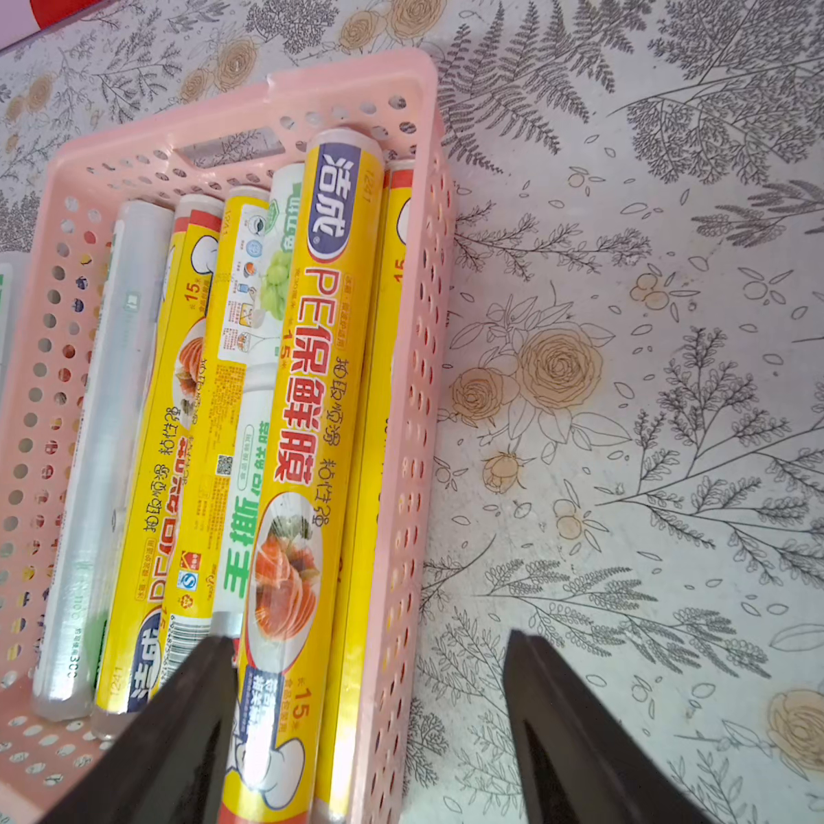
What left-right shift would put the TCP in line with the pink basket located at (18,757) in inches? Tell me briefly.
Roughly 7.5 inches to the left for the pink basket.
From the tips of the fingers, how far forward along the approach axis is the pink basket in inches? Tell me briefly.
3.2 inches ahead.
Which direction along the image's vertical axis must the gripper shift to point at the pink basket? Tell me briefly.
Down, as the camera sees it.
